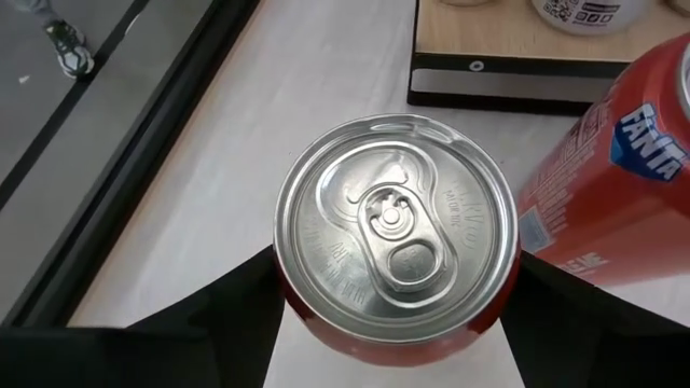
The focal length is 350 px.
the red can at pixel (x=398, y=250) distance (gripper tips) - 1.3 inches
